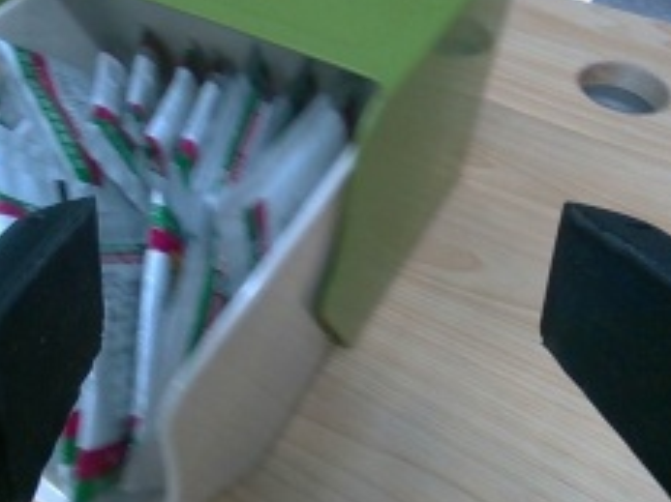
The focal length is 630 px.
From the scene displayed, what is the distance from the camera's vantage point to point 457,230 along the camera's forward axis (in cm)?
30.0

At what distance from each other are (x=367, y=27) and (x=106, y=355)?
0.380 ft

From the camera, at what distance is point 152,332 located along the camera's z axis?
0.16 metres

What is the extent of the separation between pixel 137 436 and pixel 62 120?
108 mm

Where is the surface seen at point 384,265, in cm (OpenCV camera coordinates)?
(1.8, 0.5, 24.7)

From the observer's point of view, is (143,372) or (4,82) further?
(4,82)

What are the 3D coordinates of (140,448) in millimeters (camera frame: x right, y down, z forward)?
(-46, 47, 148)

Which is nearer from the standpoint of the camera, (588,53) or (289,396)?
(289,396)

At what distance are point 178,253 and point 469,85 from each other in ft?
0.44

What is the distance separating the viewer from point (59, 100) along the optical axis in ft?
0.67

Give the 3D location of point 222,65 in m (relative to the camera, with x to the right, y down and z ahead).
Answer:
(-0.041, -0.067, 0.220)

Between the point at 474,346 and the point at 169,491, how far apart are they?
15.0cm

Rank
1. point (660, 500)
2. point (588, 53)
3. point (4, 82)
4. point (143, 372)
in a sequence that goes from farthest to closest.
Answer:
point (588, 53), point (660, 500), point (4, 82), point (143, 372)

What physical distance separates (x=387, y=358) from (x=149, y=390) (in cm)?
12.1

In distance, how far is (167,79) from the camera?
235mm

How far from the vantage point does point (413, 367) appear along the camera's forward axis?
25.4 centimetres

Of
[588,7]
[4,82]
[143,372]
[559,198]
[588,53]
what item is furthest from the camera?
[588,7]

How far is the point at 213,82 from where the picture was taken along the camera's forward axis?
21.4 cm

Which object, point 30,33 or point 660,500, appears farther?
point 660,500

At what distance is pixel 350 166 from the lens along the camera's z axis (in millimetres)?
157

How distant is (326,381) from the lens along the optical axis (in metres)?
0.25

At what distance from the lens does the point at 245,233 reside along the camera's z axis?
160 mm
